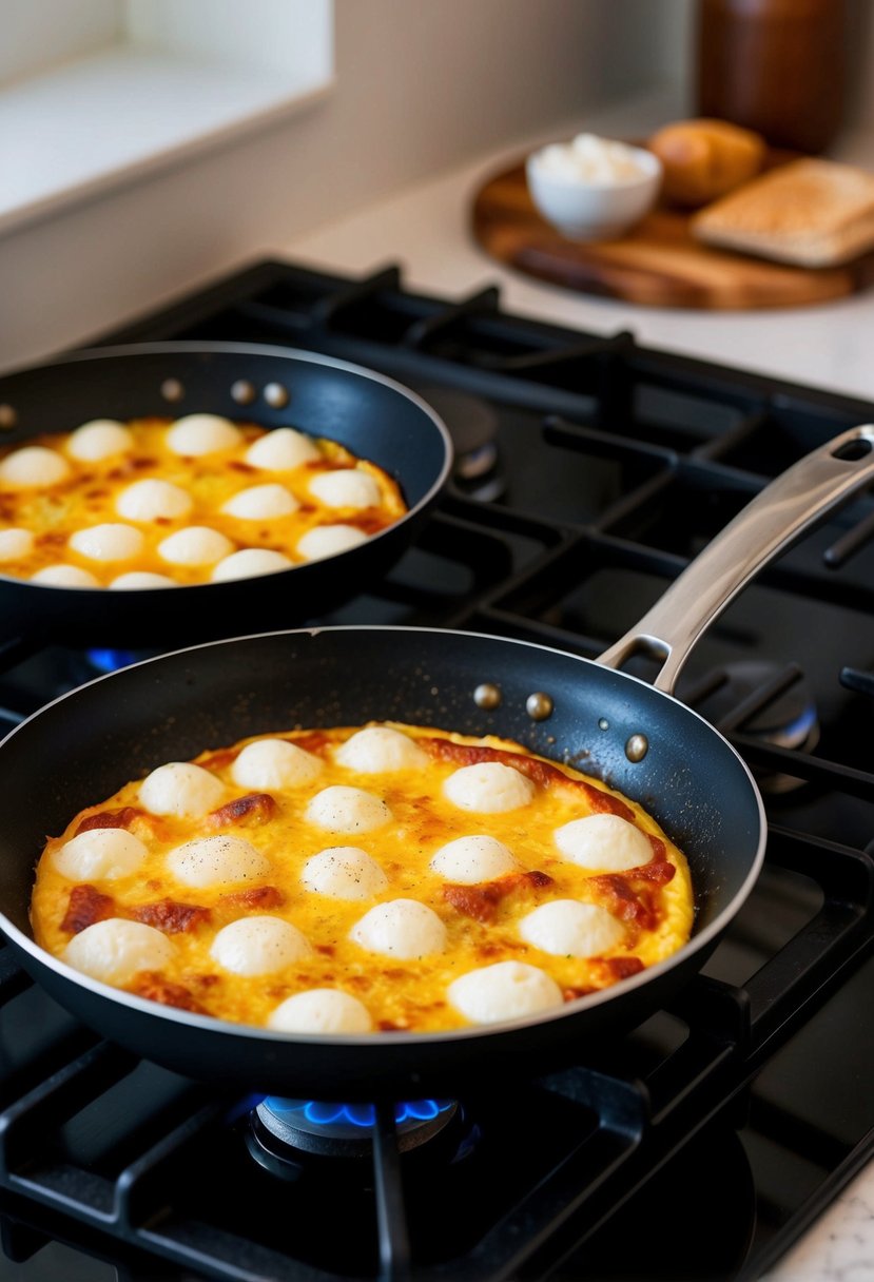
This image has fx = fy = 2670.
Which is farther from the spot the photo was taken from, the white ceramic bowl or the gas burner at (x=336, y=1128)?
The white ceramic bowl.
Report the depth value at the bread roll at (x=705, y=159).
Approx. 5.7 ft.
What's the depth of the spot at (x=691, y=473) in this frame?
Approx. 4.5 ft.
Camera-to-mozzarella ball at (x=504, y=992) range?
Approx. 3.1 ft.
Please identify which of the spot at (x=63, y=756) and the spot at (x=178, y=395) is nearest the camera.
The spot at (x=63, y=756).
What depth does the camera see the spot at (x=570, y=544) at?
Approx. 4.2 ft.
